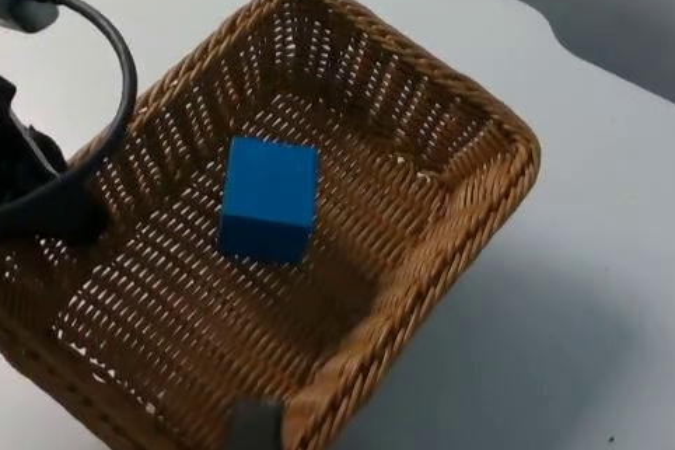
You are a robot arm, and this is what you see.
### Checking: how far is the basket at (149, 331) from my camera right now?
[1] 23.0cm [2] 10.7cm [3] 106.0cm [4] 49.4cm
4

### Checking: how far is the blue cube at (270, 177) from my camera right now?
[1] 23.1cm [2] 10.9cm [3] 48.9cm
3

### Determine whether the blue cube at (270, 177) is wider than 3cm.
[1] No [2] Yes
2

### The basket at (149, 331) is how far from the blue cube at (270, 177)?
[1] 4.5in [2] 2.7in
1

